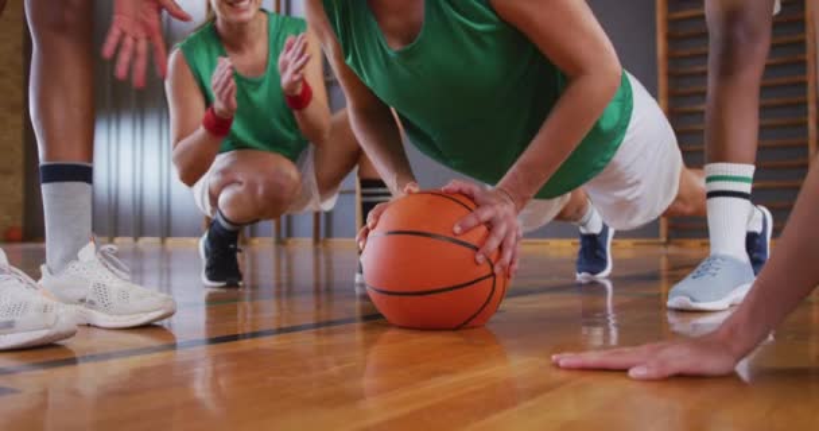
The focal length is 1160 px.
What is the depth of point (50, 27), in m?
1.95
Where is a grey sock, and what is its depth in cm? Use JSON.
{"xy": [66, 210], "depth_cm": 196.0}
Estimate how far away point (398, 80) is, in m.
2.00
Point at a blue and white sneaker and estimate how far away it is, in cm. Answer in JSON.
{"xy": [713, 284], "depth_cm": 212.5}
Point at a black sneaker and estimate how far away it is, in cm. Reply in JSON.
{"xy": [760, 243], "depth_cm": 246.4}
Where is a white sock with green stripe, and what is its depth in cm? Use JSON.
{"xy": [729, 206], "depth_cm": 218.0}
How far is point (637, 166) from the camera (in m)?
2.33
